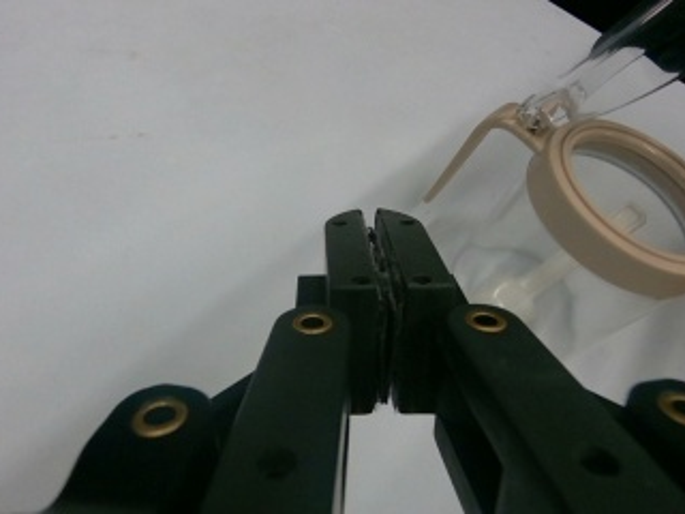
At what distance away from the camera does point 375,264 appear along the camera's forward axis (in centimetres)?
9.6

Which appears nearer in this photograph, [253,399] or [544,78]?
[253,399]

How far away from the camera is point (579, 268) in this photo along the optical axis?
183 mm

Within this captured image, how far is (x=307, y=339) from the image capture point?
72 millimetres

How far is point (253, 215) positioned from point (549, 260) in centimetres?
14.2

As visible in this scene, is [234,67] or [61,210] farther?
[234,67]

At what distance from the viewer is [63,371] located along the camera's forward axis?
6.86 inches

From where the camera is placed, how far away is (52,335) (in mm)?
180

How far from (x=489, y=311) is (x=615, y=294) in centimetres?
12.7

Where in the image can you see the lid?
[609, 73]

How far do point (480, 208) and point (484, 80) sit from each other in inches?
5.78

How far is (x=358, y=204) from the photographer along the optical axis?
265 mm

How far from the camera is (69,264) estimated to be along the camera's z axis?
198 millimetres

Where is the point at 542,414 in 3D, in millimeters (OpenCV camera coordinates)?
(24, 19, 56)

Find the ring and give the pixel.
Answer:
[544, 193]

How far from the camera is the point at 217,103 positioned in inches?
10.97

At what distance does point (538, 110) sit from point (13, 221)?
0.231 metres

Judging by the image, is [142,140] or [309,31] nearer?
[142,140]

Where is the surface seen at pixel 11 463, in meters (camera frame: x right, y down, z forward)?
(-0.112, 0.070, 0.154)
